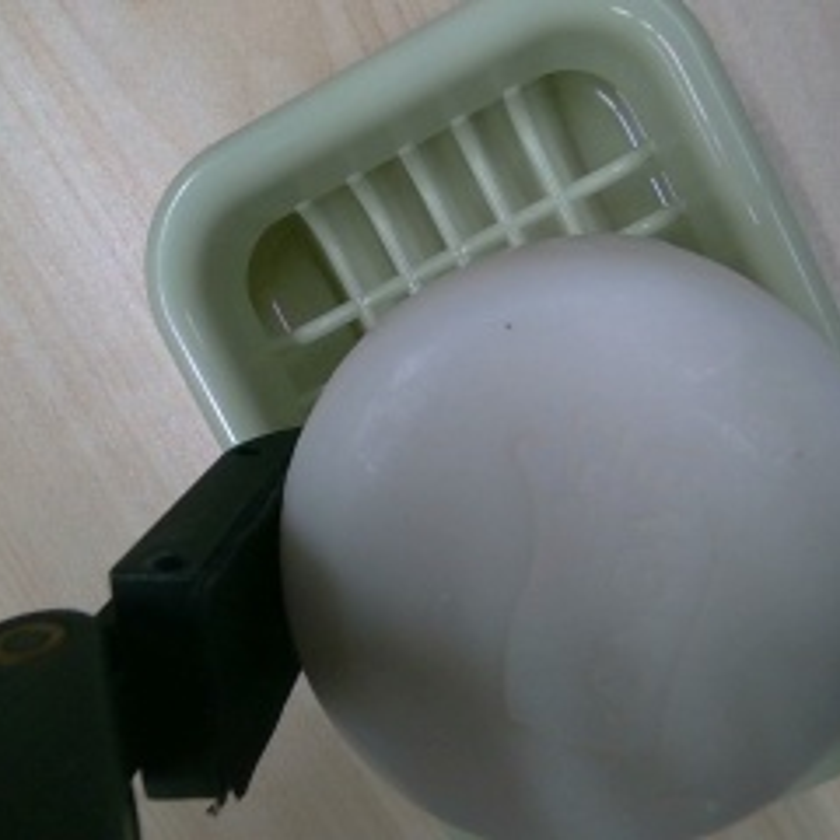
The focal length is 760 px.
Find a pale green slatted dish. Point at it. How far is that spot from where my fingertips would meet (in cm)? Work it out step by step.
Where the fingertips would meet: pixel (556, 463), depth ≈ 11.2 cm
Pale green slatted dish: pixel (456, 106), depth ≈ 10.5 cm
Forward = object depth − fingertip depth = 10.5 − 11.2 = -0.7 cm
Right of the fingertips ≈ -1.4 cm
Down from the fingertips ≈ -5.0 cm
Total distance = √(forward² + right² + down²) = √((-0.7)² + (-1.4)² + (-5.0)²) = 5.2 cm
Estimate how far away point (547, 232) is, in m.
0.12
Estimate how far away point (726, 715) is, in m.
0.07
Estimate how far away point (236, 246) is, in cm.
10.8
